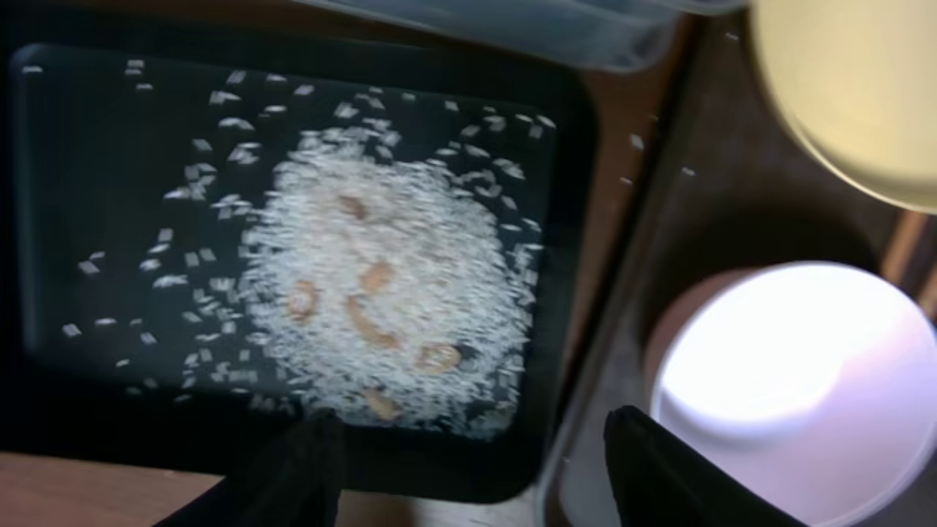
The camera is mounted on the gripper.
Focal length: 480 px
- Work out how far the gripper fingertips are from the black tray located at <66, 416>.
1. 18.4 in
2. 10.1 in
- 2
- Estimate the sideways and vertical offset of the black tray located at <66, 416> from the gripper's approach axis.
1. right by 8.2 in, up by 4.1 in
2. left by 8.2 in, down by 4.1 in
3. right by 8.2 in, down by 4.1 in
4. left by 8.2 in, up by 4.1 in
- 2
